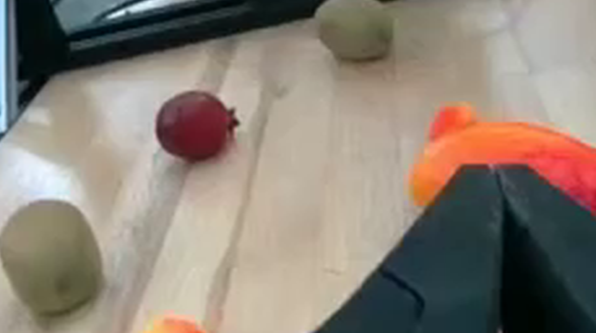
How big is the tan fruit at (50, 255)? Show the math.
Actual span ≈ 6.1 cm
Edge pixels: (26, 206), (76, 306)
Span in pixels = √((76 - 26)² + (306 - 206)²) = 112 px
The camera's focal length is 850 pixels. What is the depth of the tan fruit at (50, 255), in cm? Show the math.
Depth = focal length × actual span / span in pixels = 850 × 6.1 / 112 = 46.3 cm
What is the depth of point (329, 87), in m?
0.626
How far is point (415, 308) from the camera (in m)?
0.067
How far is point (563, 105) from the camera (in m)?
0.528
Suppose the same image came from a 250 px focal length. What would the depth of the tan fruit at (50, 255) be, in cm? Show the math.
Depth = focal length × actual span / span in pixels = 250 × 6.1 / 112 = 13.6 cm
